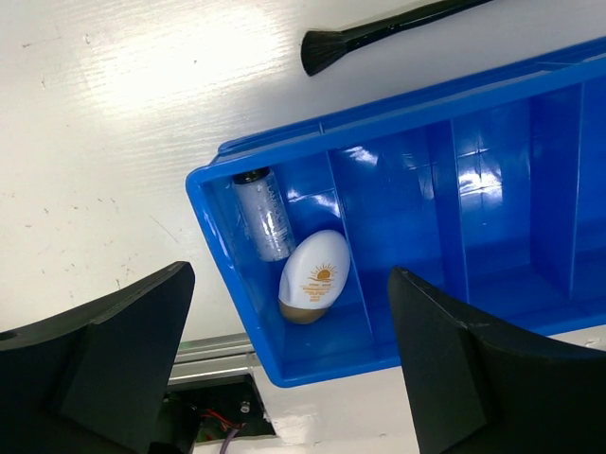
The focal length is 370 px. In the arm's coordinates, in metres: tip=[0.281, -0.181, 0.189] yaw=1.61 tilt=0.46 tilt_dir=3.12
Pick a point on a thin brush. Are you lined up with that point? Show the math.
Thin brush: pixel (323, 47)
Where the gripper would land: (291, 164)
Error right in the picture ≈ 0.023 m
Error up in the picture ≈ 0.087 m
Picture right, in the arm's axes = (cos(yaw), sin(yaw)) = (cos(1.61), sin(1.61)) = (-0.039, 0.999)
Picture up, in the arm's axes = (-sin(yaw), cos(yaw)) = (-0.999, -0.039)
Move = error right * picture right + error up * picture up = 0.023 * (-0.039, 0.999) + 0.087 * (-0.999, -0.039) = (-0.088, 0.020) m
Target = tip + move = (0.281, -0.181) + (-0.088, 0.020) = (0.193, -0.161) m
Distance to move = sqrt((-0.088)^2 + 0.020^2) = 0.090 m
Lined up (within 0.02 m)? 0.090 >= 0.02, so no
